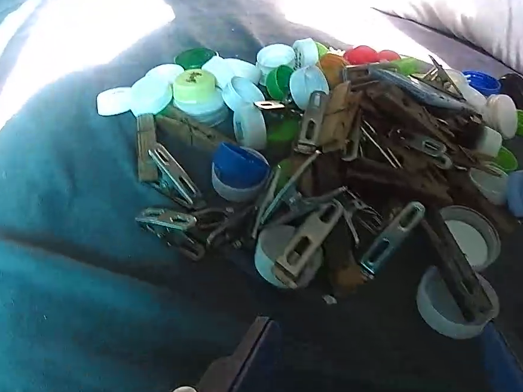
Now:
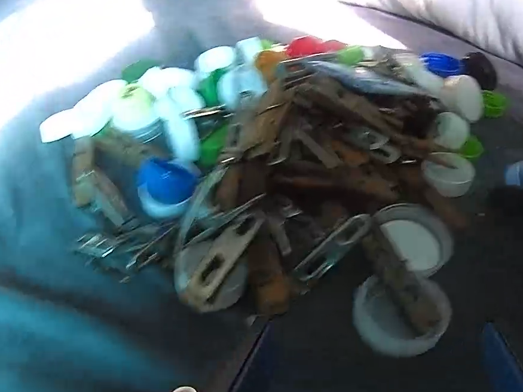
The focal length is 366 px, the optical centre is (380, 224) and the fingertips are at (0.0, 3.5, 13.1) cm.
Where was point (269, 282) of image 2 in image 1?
[346, 266]
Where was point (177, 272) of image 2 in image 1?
[257, 251]
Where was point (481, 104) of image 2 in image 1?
[516, 123]
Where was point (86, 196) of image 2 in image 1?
[152, 172]
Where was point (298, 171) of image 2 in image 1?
[367, 168]
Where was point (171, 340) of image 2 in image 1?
[250, 314]
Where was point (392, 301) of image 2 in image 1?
[449, 291]
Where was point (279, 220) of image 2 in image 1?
[350, 210]
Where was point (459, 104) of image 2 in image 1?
[498, 121]
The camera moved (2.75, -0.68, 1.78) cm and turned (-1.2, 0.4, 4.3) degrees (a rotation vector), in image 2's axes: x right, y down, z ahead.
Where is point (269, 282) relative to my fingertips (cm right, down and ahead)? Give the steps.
Same point in image 1: (346, 266)
Lens distortion: small
With the camera's turn undone = (346, 266) rotated by (1.2, -0.4, -4.3) degrees = (346, 261)
Disparity in x = 346 - 269 = 77 px
Pixels from centre = 346 - 380 = -34 px
Depth = (focal length * move right - pixels from centre * move ahead) / disparity = (366 * 2.75 - (-34) * 1.78) / 77 = (1006.5 - (-60.52)) / 77 = 1067.02 / 77 = 13.9 cm
Right of the camera ≈ -4.4 cm
Down from the camera ≈ 2.3 cm
Offset = (right, down, depth) - fingertips = (-4.4, 2.3, 13.9) - (0.0, 3.5, 13.1) = (-4.4, -1.2, 0.8) cm
Between the fingers? maybe
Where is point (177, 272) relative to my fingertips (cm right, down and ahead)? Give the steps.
Same point in image 1: (257, 251)
Lens distortion: too large to triangulate
Depth ≈ 12.2 cm
Right of the camera ≈ -7.6 cm
Down from the camera ≈ 1.8 cm
Offset = (right, down, depth) - fingertips = (-7.6, 1.8, 12.2) - (0.0, 3.5, 13.1) = (-7.6, -1.7, -0.9) cm
Between the fingers? no
